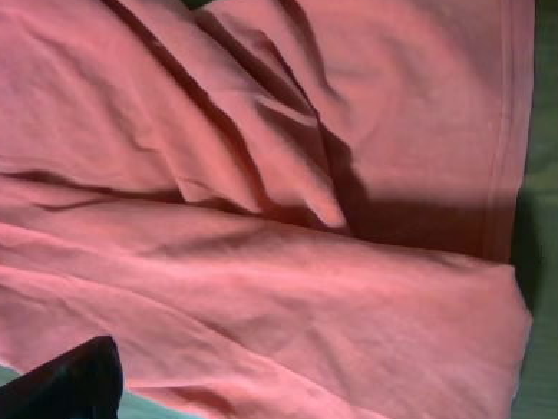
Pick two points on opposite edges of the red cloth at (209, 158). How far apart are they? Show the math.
True size ≈ 26.5 cm
Edge pixels: (204, 415), (213, 3)
Size in the image = √((213 − 204)² + (415 − 3)²) = 412 px
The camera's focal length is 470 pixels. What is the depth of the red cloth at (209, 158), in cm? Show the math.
Depth = focal length × true size ÷ size in the image = 470 × 26.5 ÷ 412 = 30.2 cm
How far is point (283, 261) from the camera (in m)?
0.270
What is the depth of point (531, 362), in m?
0.281
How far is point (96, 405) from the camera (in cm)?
8.7
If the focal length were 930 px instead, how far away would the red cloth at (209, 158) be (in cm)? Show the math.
Depth = focal length × true size ÷ size in the image = 930 × 26.5 ÷ 412 = 59.8 cm
